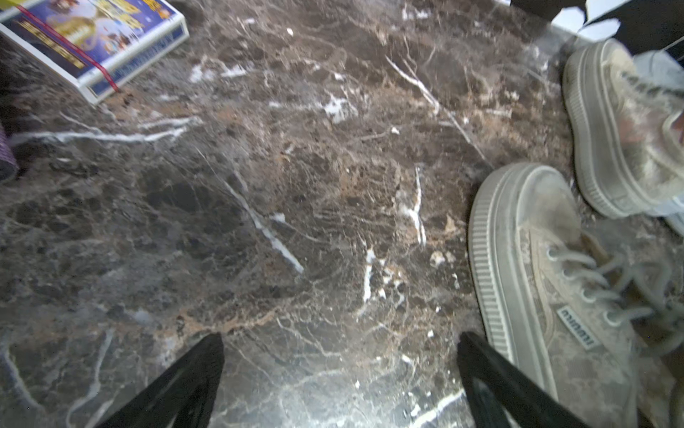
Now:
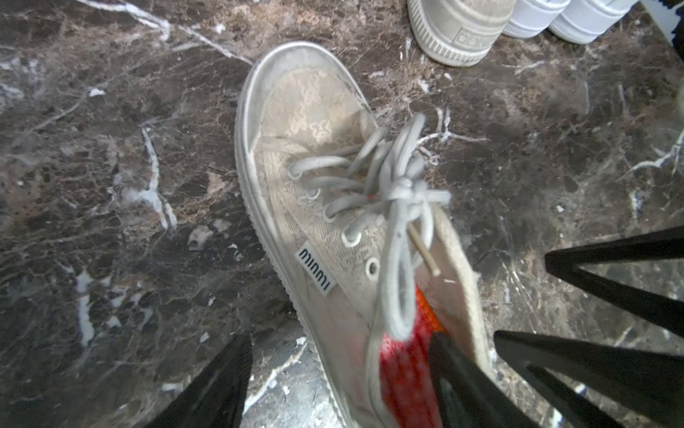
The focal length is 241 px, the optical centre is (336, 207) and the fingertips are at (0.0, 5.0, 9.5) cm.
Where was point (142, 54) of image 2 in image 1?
[422, 117]
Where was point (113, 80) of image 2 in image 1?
[404, 127]
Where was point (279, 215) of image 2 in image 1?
[537, 277]
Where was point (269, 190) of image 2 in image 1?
[532, 258]
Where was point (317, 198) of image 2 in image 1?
[574, 281]
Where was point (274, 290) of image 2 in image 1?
[474, 321]
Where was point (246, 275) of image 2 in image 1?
[459, 301]
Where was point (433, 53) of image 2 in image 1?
[590, 198]
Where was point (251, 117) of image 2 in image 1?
[525, 205]
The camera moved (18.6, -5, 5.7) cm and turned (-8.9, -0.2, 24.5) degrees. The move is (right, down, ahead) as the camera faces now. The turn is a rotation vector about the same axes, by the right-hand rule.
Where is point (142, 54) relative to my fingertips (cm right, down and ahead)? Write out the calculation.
In image 1: (422, 117)
Lens distortion: small
With the camera's turn undone = (422, 117) rotated by (8.9, 0.2, -24.5) degrees = (373, 41)
Shift in x = 373 − 142 = 231 px
Pixels from centre = 373 − 336 = 37 px
Depth = (focal length × move right − pixels from centre × move ahead) / shift = (241 × 18.6 − 37 × 5.7) / 231 = (4482.6 − 210.9) / 231 = 4271.7 / 231 = 18.5 cm
Right of the camera ≈ -14.9 cm
Down from the camera ≈ -11.0 cm
Offset = (right, down, depth) − fingertips = (-14.9, -11.0, 18.5) − (0.0, 5.0, 9.5) = (-14.9, -16.0, 9.0) cm
Is that point where the fingertips would close? no
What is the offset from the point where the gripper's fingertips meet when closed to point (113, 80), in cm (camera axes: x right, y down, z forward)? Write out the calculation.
In image 1: (404, 127)
Lens distortion: small
With the camera's turn undone = (404, 127) rotated by (8.9, 0.2, -24.5) degrees = (359, 60)
Shift in x = 359 − 113 = 246 px
Pixels from centre = 359 − 336 = 23 px
Depth = (focal length × move right − pixels from centre × move ahead) / shift = (241 × 18.6 − 23 × 5.7) / 246 = (4482.6 − 131.1) / 246 = 4351.5 / 246 = 17.7 cm
Right of the camera ≈ -16.4 cm
Down from the camera ≈ -8.8 cm
Offset = (right, down, depth) − fingertips = (-16.4, -8.8, 17.7) − (0.0, 5.0, 9.5) = (-16.4, -13.8, 8.2) cm
Is that point where the fingertips would close? no
